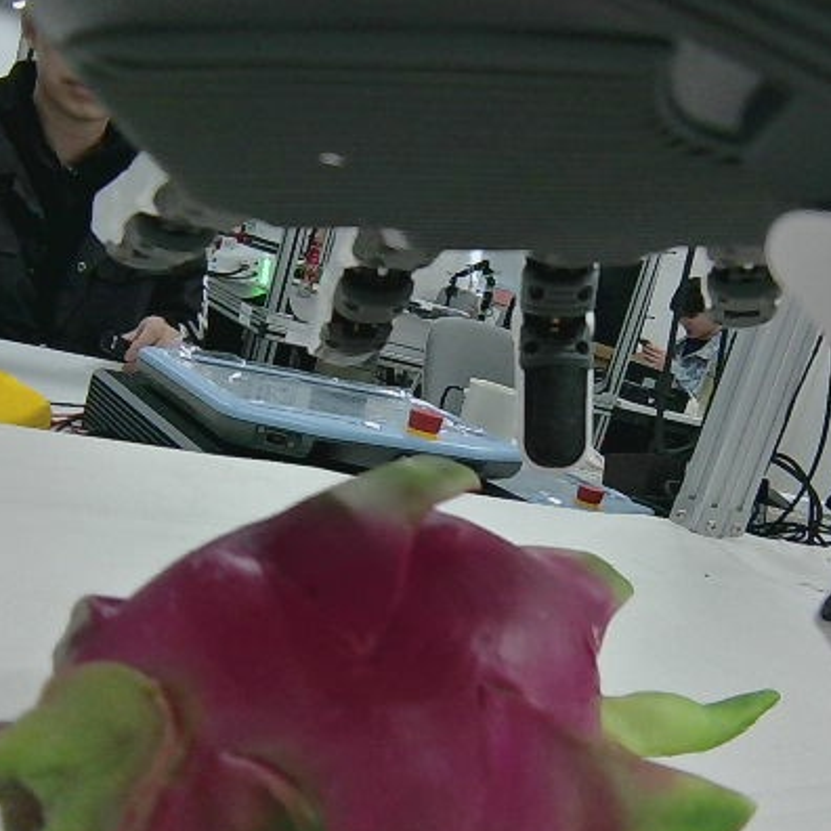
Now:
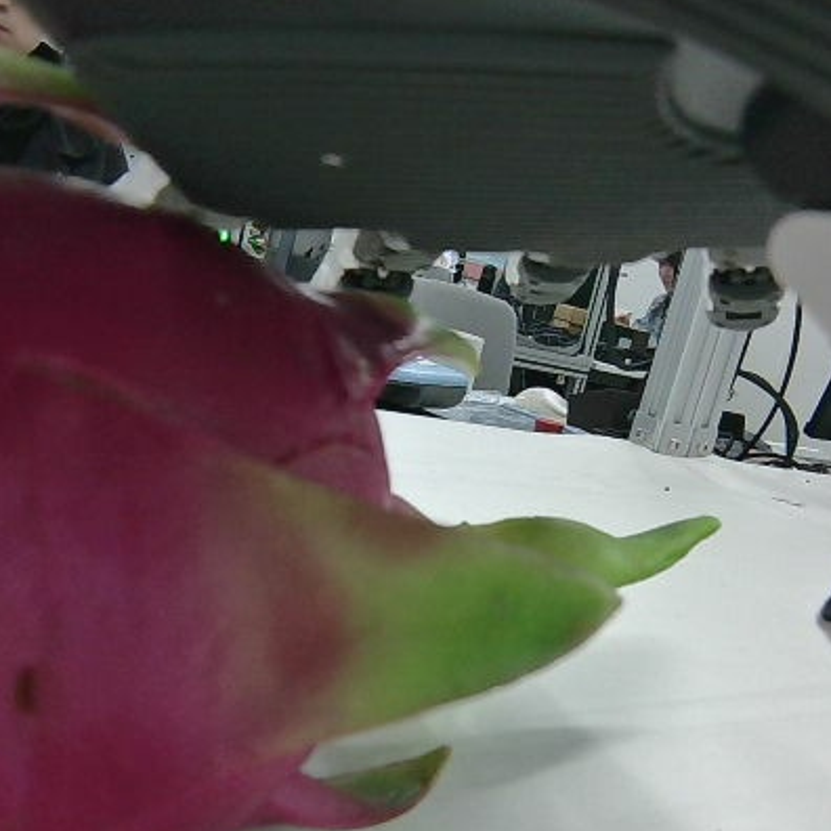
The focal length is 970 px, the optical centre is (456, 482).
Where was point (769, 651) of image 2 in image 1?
[801, 748]
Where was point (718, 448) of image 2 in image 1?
[749, 524]
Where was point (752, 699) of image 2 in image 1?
[789, 795]
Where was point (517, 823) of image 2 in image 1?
out of view
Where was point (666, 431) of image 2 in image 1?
[704, 513]
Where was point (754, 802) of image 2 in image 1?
out of view
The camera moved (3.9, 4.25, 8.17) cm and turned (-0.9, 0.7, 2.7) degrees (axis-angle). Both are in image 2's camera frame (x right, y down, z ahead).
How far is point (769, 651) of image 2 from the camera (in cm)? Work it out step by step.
Same point in image 1: (801, 748)
Lens distortion: small
Corrected for the turn = (801, 748) rotated by (0.9, -0.7, -2.7) degrees = (798, 714)
Disparity in y = 714 − 651 = 63 px
Pixels from centre = 714 − 482 = 232 px
Depth = (focal length × move down − pixels from centre × move ahead) / disparity = (970 × 4.25 − 232 × 8.17) / 63 = (4122.5 − 1895.44) / 63 = 2227.06 / 63 = 35.4 cm
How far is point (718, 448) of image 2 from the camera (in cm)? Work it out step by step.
Same point in image 1: (749, 524)
Lens distortion: small
Corrected for the turn = (749, 524) rotated by (0.9, -0.7, -2.7) degrees = (737, 495)
Disparity in y = 495 − 448 = 47 px
Pixels from centre = 495 − 482 = 13 px
Depth = (focal length × move down − pixels from centre × move ahead) / disparity = (970 × 4.25 − 13 × 8.17) / 47 = (4122.5 − 106.21) / 47 = 4016.29 / 47 = 85.5 cm
